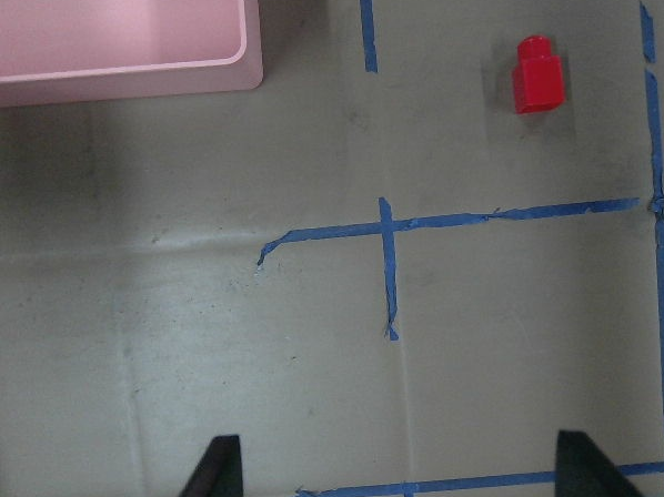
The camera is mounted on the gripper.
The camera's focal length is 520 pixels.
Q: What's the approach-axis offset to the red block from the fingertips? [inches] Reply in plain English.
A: Looks like 11 inches.
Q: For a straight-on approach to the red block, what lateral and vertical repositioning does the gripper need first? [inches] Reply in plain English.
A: The move is 5 inches to the right and 7 inches up.
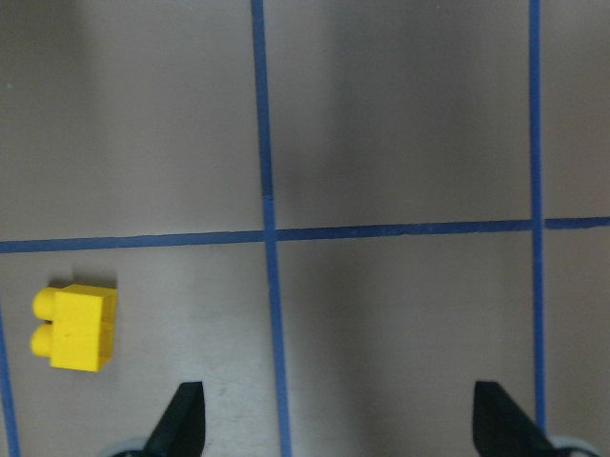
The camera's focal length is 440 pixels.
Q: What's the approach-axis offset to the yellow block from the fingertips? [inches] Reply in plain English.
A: Looks like 7 inches.
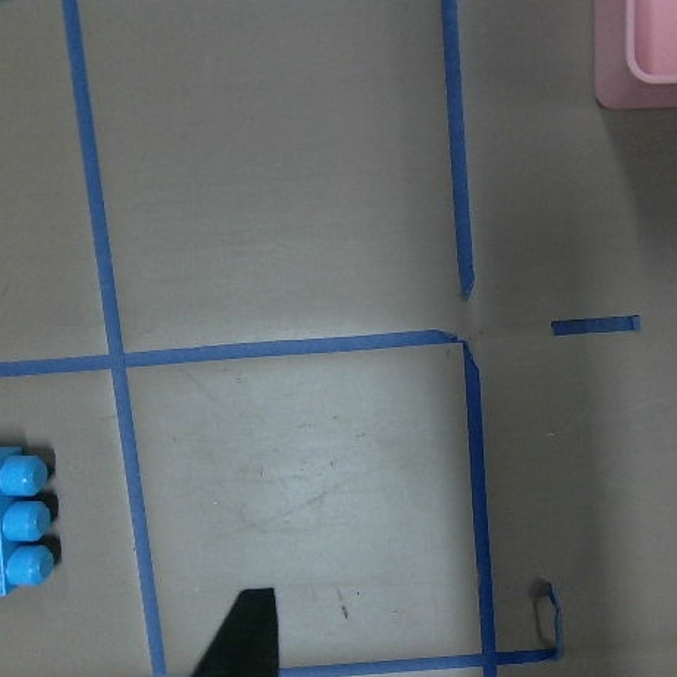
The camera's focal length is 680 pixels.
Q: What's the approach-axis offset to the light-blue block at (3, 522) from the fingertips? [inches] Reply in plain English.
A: Looks like 11 inches.
